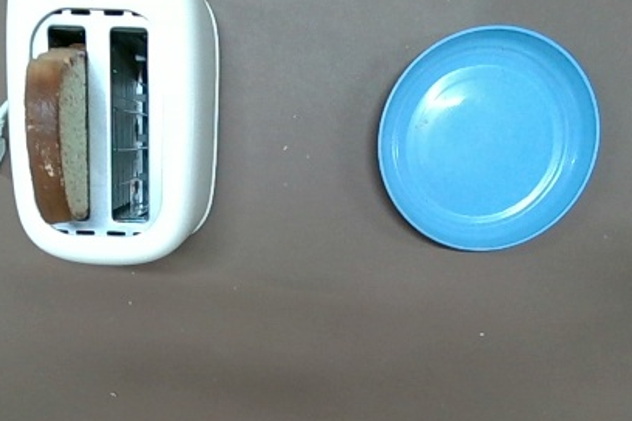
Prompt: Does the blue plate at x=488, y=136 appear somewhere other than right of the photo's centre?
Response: No

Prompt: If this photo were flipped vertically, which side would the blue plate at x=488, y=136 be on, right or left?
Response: Right

